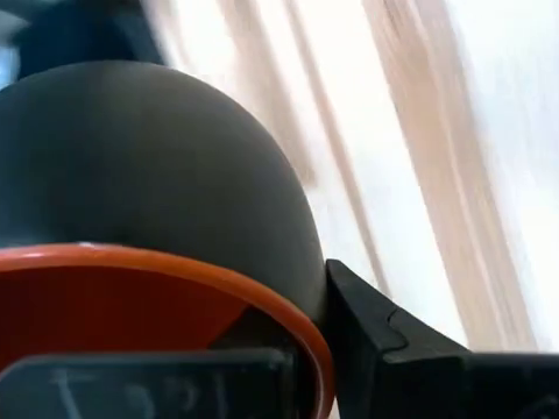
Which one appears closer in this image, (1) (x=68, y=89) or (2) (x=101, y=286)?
(1) (x=68, y=89)

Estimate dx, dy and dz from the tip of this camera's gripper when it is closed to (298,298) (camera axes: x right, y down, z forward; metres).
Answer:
(-0.006, -0.002, -0.038)

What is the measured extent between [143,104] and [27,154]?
0.079 feet

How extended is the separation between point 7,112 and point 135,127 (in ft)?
0.091

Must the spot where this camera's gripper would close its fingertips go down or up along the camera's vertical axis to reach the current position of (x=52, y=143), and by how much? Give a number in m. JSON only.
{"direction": "up", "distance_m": 0.031}

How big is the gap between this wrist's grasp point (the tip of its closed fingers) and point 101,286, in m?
0.066

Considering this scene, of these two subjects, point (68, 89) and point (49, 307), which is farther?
point (49, 307)

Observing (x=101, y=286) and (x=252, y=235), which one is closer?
(x=252, y=235)

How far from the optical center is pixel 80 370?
0.034 metres

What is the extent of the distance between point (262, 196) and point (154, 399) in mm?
48

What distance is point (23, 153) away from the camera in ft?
0.220

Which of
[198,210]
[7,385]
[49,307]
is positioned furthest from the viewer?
[49,307]

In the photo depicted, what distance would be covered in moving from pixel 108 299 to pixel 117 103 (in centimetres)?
6.9

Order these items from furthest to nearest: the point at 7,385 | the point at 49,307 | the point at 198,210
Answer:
the point at 49,307 > the point at 198,210 > the point at 7,385

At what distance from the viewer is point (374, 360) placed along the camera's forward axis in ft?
0.211

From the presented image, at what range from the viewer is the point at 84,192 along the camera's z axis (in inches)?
2.45

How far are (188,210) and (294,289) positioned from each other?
0.024 metres

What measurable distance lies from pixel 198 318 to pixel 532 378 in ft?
0.328

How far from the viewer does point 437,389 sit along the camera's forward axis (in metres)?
0.046

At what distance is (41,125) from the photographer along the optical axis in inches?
2.82

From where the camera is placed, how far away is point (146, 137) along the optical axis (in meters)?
0.073

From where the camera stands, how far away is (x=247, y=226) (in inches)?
2.80

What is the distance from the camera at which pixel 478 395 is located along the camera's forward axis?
0.038m

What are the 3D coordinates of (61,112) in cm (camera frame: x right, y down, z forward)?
(-4.3, -1.9, 7.4)

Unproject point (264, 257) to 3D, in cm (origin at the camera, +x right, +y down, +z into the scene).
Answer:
(-0.3, 0.9, 7.0)

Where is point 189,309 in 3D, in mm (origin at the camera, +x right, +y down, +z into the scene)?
(-29, 31, 119)
